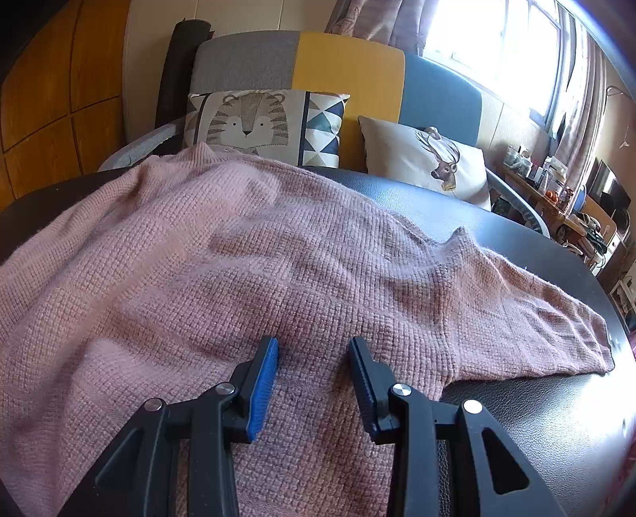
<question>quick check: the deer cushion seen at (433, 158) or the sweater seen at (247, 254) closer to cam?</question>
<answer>sweater</answer>
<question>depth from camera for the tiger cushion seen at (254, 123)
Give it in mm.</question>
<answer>579</answer>
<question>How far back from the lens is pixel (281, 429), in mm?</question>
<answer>84</answer>
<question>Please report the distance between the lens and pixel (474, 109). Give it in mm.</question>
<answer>641</answer>
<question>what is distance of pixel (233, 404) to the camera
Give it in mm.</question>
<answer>67</answer>
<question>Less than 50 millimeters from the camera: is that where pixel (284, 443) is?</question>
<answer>no</answer>
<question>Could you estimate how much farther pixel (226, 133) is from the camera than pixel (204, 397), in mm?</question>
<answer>520</answer>
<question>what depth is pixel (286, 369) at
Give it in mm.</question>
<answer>104</answer>
